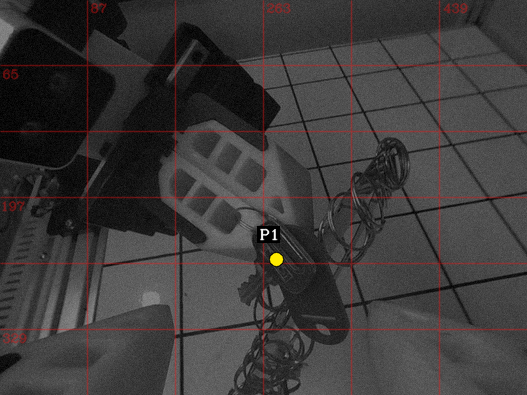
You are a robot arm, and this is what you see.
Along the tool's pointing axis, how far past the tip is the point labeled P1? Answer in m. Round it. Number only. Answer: 0.02
